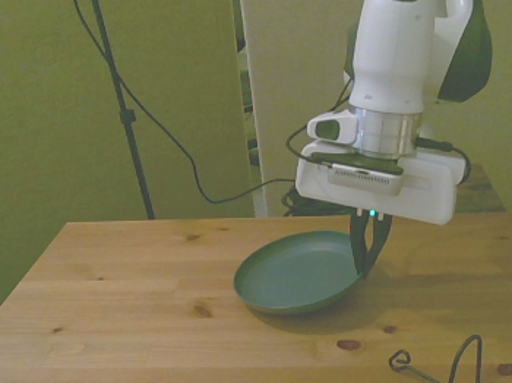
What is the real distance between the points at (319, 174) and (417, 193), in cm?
12.4
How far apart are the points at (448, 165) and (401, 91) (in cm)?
10.0
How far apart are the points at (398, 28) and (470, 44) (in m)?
0.13
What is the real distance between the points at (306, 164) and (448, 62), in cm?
20.8
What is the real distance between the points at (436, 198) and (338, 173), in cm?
12.3
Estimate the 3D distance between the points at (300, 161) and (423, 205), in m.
0.16
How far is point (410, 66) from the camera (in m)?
0.60
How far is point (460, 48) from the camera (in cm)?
66.3
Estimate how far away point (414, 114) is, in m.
0.63
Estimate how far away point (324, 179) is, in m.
0.70
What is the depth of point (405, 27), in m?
0.58
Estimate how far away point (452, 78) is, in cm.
67.7
